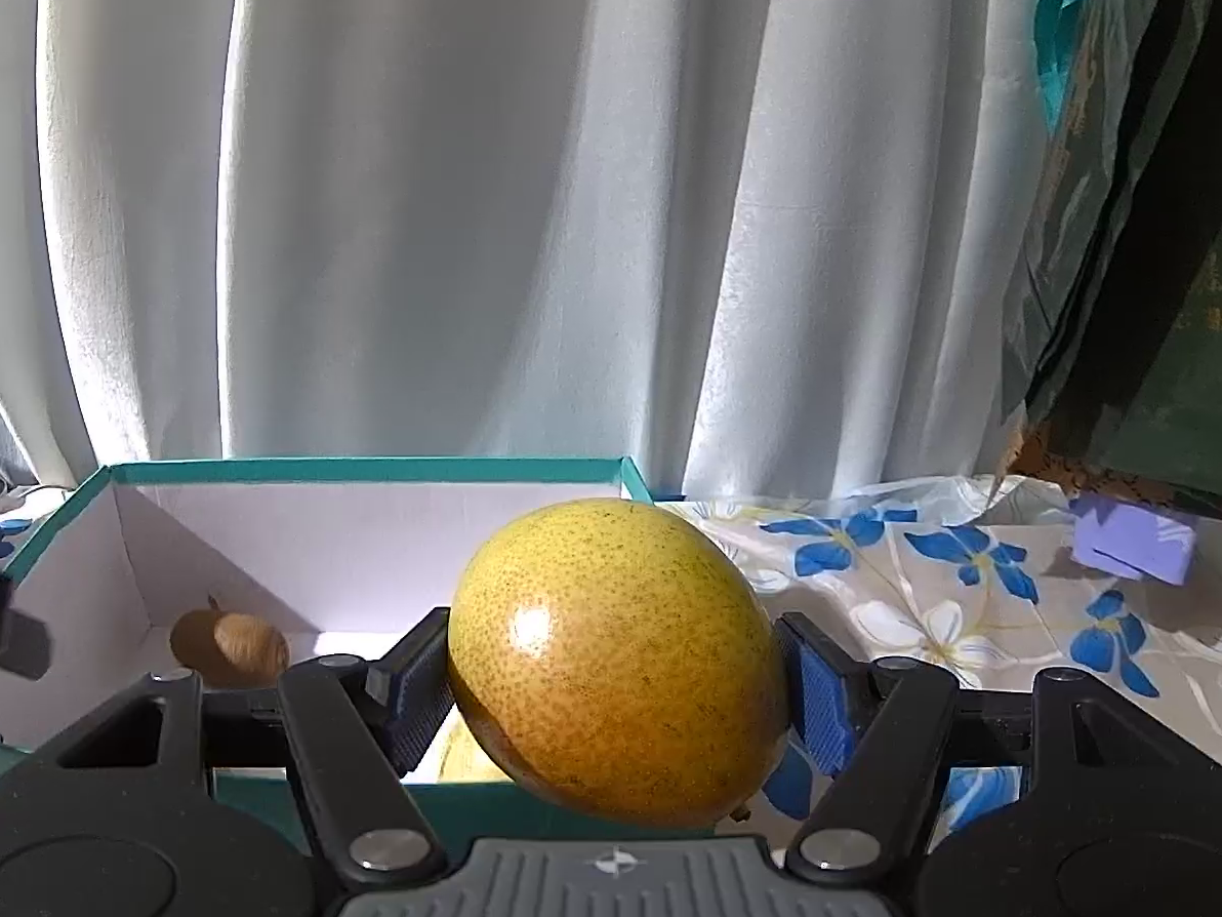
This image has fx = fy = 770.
relative to the camera, is the box at (339, 551) farther or closer than the spotted yellow fruit at (618, 676)?
A) closer B) farther
B)
select one, left or right: which side of the spotted yellow fruit at (618, 676) is the box at (339, 551) on in the picture?
A) left B) right
A)
Does the spotted yellow fruit at (618, 676) have a width above 71 mm?
A) No B) Yes
A)
